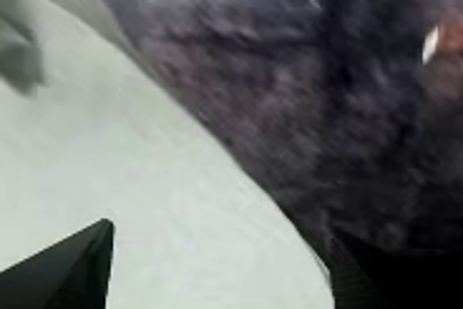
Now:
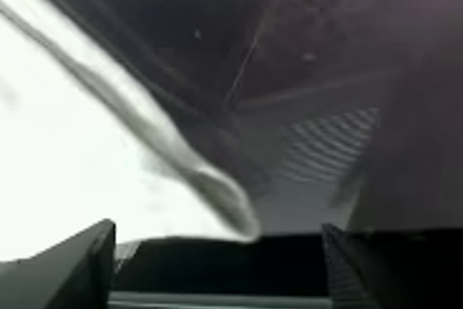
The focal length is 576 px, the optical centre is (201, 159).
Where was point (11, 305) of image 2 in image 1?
on the gripper
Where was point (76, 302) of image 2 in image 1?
on the gripper
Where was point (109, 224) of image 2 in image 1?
on the gripper
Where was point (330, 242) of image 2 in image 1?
on the gripper
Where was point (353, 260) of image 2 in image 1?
on the gripper
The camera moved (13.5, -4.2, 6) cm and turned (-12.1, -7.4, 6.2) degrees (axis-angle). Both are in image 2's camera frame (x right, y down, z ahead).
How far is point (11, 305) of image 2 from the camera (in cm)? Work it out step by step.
Same point in image 1: it moves with the camera, so can't triangulate
Depth by eye: about 10.7 cm
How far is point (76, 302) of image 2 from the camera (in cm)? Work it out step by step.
Same point in image 1: it moves with the camera, so can't triangulate
Depth by eye: about 13.3 cm
